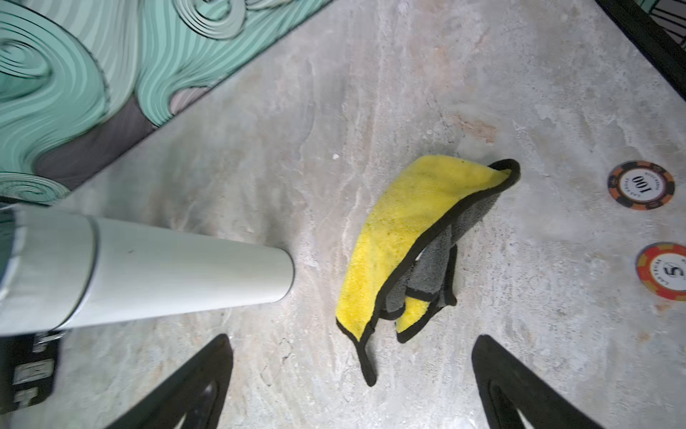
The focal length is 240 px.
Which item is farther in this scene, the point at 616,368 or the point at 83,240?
the point at 616,368

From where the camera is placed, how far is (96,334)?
17.16 inches

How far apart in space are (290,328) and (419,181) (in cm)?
22.7

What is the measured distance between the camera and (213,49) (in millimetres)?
458

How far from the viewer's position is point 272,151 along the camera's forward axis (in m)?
0.372

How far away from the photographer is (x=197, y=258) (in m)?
0.200

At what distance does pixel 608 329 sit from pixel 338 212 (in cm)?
26.7

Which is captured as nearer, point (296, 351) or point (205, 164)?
point (296, 351)

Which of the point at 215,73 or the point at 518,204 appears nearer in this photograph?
the point at 518,204

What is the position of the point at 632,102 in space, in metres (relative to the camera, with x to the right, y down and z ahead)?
(0.263, -0.095, 0.222)

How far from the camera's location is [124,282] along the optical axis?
5.95 inches

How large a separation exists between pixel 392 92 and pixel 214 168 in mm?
313

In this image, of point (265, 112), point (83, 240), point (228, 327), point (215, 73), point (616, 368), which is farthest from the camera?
point (215, 73)

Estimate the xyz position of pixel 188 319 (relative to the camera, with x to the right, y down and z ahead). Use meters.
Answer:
(-0.243, 0.151, 0.363)

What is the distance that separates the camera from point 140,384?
37.1cm

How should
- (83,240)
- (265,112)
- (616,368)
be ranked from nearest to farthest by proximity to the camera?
(83,240) < (616,368) < (265,112)

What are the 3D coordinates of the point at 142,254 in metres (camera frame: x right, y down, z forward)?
(-0.140, 0.026, 0.163)

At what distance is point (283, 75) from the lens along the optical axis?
15.75 inches

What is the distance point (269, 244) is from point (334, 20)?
34.3 centimetres

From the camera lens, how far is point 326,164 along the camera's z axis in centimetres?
33.0

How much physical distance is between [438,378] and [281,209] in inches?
10.32

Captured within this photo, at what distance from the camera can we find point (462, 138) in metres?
0.271

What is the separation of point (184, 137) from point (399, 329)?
1.629 feet
